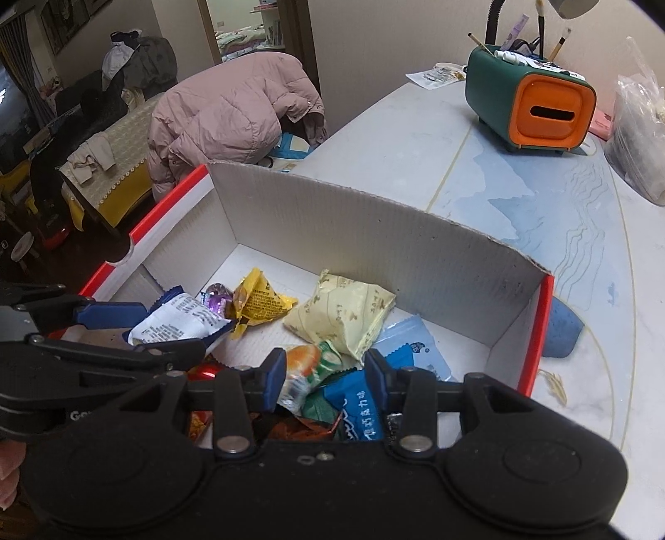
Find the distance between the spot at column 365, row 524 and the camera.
Approximately 1.5 inches.
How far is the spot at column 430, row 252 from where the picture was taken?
Approximately 7.7 inches.
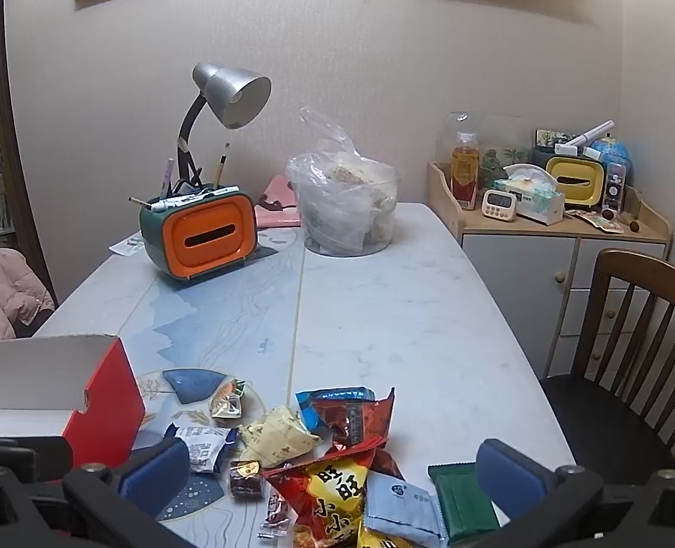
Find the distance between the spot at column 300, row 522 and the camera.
Approximately 12.2 inches.
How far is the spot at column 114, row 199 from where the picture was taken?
Approximately 48.2 inches.
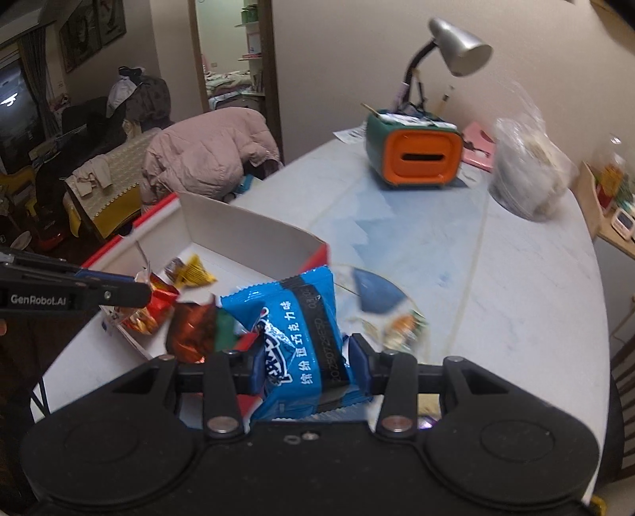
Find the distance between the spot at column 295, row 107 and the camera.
Approximately 46.0 inches.
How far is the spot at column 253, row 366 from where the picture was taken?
Approximately 4.0 inches.
